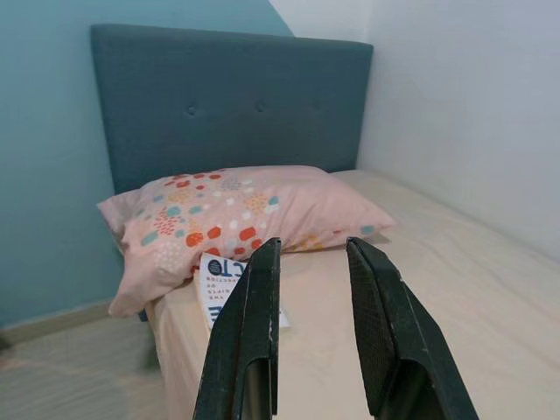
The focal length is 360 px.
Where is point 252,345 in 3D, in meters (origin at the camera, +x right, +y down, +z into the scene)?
(-0.006, 0.027, 0.070)

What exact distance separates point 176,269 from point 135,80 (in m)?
0.48

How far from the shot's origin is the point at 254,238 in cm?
69.6

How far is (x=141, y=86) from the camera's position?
2.760ft

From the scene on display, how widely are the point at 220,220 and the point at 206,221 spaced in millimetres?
27

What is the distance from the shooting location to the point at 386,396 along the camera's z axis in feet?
0.24

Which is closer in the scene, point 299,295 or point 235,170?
point 299,295

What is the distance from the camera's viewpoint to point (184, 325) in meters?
0.59

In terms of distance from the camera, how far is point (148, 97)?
858mm

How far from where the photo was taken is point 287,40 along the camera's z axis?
98.9 cm

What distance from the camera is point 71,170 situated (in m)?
0.90

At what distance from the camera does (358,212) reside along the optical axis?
765 mm

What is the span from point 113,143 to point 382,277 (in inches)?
36.40

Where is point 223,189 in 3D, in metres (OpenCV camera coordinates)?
(-0.121, -0.036, 0.756)

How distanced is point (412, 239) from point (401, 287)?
0.80 meters

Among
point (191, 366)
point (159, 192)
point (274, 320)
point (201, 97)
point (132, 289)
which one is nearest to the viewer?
point (274, 320)

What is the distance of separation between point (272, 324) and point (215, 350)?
0.041 ft

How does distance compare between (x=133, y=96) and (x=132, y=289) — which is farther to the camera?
(x=133, y=96)

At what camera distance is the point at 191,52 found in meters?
0.87

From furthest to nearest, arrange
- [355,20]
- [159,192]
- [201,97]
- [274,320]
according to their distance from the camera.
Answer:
[355,20]
[201,97]
[159,192]
[274,320]

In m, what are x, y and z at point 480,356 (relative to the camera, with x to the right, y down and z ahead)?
(0.308, 0.231, 0.544)

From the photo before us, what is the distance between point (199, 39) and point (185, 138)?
9.74 inches

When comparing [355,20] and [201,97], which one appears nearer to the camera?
[201,97]
